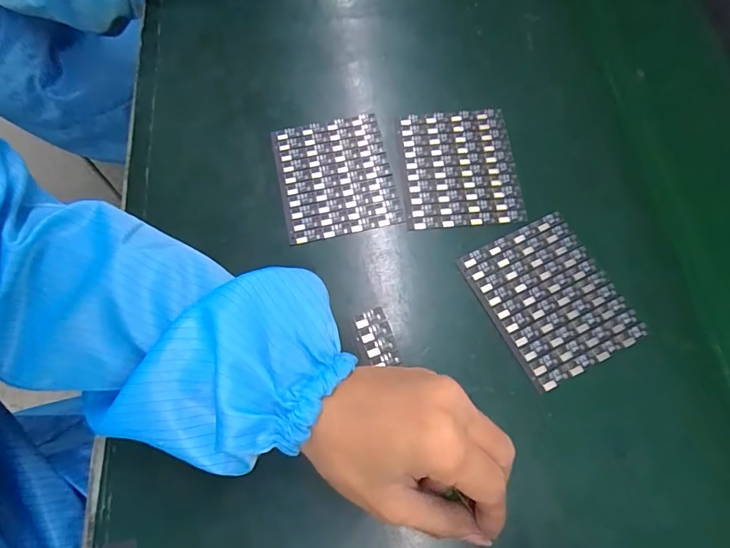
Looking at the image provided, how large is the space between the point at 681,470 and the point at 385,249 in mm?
221

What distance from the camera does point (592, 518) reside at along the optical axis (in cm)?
25.7

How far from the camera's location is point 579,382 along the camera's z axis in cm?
27.8

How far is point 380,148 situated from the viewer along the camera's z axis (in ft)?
1.120

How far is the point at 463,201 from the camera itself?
323mm

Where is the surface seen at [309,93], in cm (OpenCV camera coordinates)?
(-4.5, -14.4, 35.3)

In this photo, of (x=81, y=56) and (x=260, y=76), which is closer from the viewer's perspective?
(x=260, y=76)

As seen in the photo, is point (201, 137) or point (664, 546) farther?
point (201, 137)

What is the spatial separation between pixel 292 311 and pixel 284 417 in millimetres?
56

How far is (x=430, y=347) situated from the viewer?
0.287 m

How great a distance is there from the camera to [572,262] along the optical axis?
307 mm

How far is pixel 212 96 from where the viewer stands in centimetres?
36.9

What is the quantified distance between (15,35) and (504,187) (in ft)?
1.942

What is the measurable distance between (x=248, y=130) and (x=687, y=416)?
14.22 inches

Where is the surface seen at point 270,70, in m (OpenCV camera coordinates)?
(-0.080, -0.172, 0.370)

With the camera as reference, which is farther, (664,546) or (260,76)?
(260,76)

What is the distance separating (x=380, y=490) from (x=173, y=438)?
111 millimetres

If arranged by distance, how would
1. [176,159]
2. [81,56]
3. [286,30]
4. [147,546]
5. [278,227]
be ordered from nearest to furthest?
1. [147,546]
2. [278,227]
3. [176,159]
4. [286,30]
5. [81,56]

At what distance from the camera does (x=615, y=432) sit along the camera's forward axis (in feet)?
0.887

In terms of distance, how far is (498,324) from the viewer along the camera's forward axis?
29.2 centimetres

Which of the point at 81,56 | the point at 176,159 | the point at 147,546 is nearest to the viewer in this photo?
the point at 147,546

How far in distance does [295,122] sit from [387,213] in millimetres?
107

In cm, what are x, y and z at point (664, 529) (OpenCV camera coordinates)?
(16.7, 14.3, 25.3)
